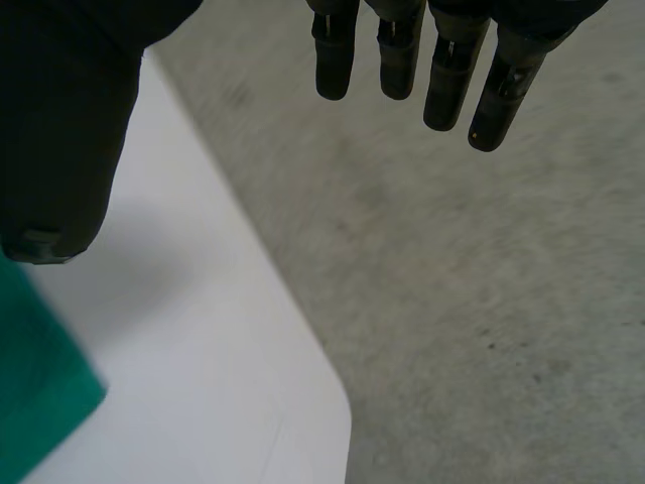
camera proximity the surface at (364, 136) vs the green towel at (35, 403): The green towel at (35, 403)
the surface at (252, 470)/the surface at (571, 155) farther from lens: The surface at (571, 155)
camera range to the surface at (106, 295): 0.237 m
the surface at (497, 260) z distance from camera: 0.485 m
real distance the green towel at (35, 403) to the surface at (106, 295): 0.072 m
sensor-to-surface at (477, 178) distance: 0.464 m
